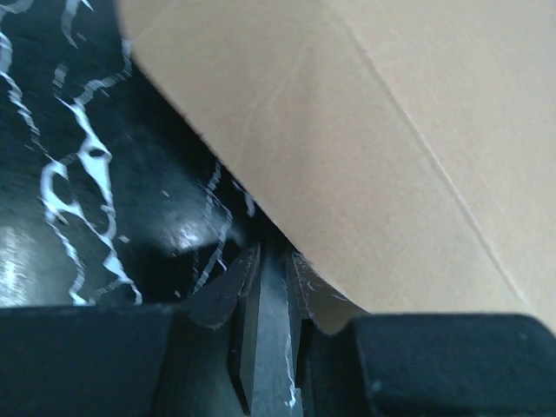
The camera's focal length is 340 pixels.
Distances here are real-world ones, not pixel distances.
Prompt: What's the as-the-crow-flies distance from the spot at pixel column 372, row 295 to the spot at pixel column 86, row 104? Reply in plain English.
Response: About 15.9 centimeters.

Prompt: Which has the lower depth value, the spot at pixel column 276, row 98 or the spot at pixel column 36, row 216? Reply in plain English.
Response: It's the spot at pixel column 36, row 216.

Prompt: From this vantage point, how far off is the spot at pixel column 315, row 14? Reply in plain English.
Response: That's 17.6 centimeters.

Prompt: 7 centimeters — is the spot at pixel column 86, row 104 closer than that to the camera?
Response: no

Prompt: What depth would a depth sensor at the camera report for the spot at pixel column 148, row 230? Reply in plain English.
Response: 14.9 centimeters.

Prompt: Estimate how far from the lens the spot at pixel column 372, row 295 is. Reply in plain English.
Response: Approximately 17.3 centimeters.

